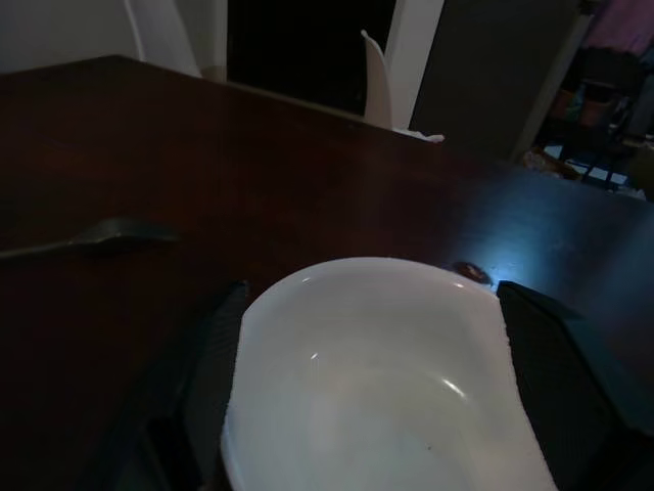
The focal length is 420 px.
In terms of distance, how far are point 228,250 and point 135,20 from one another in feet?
2.474

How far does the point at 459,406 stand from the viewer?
193 mm

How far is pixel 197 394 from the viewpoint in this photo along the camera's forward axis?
0.237ft

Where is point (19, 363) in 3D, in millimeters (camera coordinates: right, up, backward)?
(-135, -51, -183)

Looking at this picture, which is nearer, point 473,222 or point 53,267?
point 53,267

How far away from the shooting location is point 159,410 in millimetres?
64

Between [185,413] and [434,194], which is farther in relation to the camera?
[434,194]

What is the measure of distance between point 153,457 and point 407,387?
0.505 ft

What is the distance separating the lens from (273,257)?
10.78 inches

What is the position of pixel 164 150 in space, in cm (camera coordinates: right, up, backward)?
(-14.6, 8.5, -37.2)

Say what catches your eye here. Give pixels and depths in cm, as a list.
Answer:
- small white bowl [368,358]: 20.5 cm

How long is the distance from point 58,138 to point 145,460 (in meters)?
0.384

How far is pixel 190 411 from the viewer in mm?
69

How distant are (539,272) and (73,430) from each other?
0.994 ft

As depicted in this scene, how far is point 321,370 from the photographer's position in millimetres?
194

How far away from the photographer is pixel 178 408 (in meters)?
0.065

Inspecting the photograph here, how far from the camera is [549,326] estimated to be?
8.5 centimetres

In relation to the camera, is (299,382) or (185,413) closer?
(185,413)
